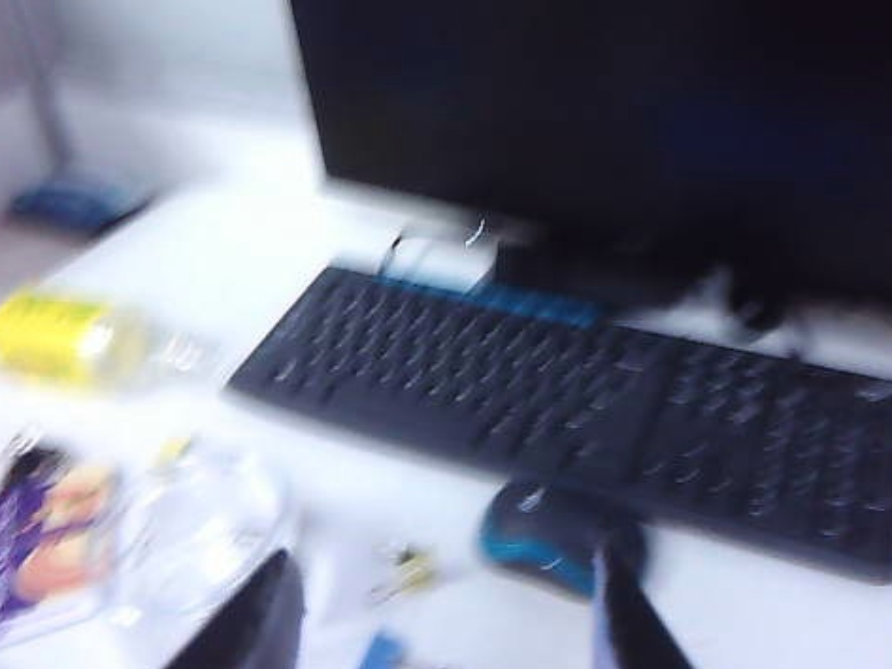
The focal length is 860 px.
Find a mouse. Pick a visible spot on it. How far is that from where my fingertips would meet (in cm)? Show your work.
Where the fingertips would meet: pixel (453, 557), depth ≈ 9.6 cm
Mouse: pixel (542, 528), depth ≈ 45.7 cm
Ahead = object depth − fingertip depth = 45.7 − 9.6 = 36.1 cm
Right of the fingertips ≈ 1.4 cm
Down from the fingertips ≈ 12.5 cm
Total distance = √(ahead² + right² + down²) = √(36.1² + 1.4² + 12.5²) = 38.2 cm
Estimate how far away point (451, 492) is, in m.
0.524
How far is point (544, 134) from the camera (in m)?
0.571
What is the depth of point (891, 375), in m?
0.582
